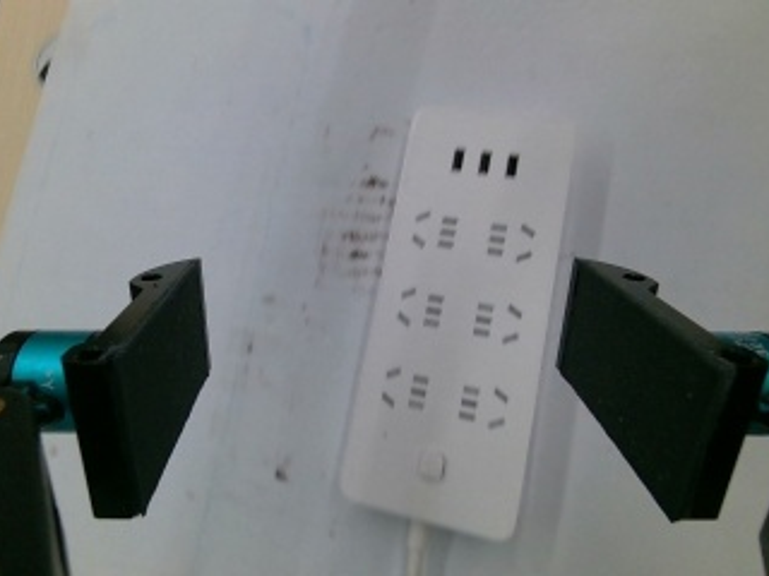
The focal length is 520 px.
(1) Check the length of the power strip near (457,339). A rough figure will do. Answer in a sentence.
Solution: From one end to the other, the power strip near (457,339) is roughly 21 centimeters.
